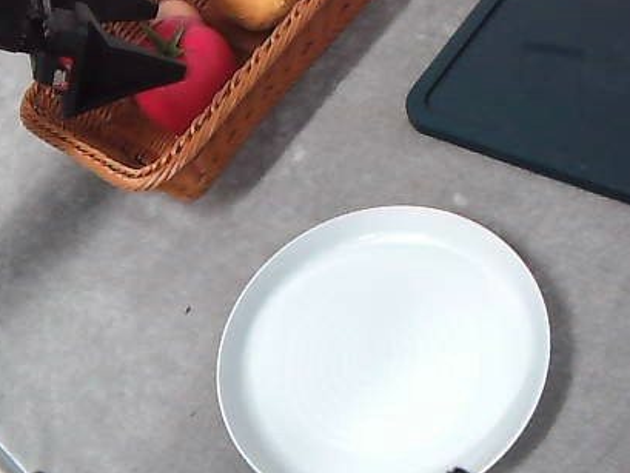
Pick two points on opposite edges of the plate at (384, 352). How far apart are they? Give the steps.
Real span ~ 18.4 cm
Edge pixels: (236, 443), (530, 275)
Apparent span = sqrt((530 - 236)**2 + (443 - 275)**2) = 339 px
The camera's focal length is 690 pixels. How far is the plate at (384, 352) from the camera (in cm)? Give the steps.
Depth = focal length * real span / apparent span = 690 * 18.4 / 339 = 37.5 cm
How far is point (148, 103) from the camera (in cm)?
50.3
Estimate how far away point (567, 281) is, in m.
0.37
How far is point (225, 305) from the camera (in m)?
0.46
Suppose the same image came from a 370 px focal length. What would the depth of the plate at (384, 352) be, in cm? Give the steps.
Depth = focal length * real span / apparent span = 370 * 18.4 / 339 = 20.1 cm
